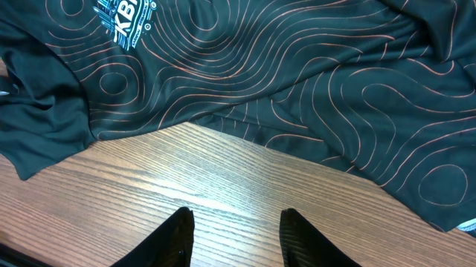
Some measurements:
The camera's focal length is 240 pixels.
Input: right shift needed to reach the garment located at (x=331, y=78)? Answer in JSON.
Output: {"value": true}
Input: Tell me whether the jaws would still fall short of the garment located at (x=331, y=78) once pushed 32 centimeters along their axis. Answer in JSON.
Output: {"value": false}
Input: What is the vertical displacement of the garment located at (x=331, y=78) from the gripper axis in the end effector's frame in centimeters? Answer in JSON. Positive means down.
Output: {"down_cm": -1.9}
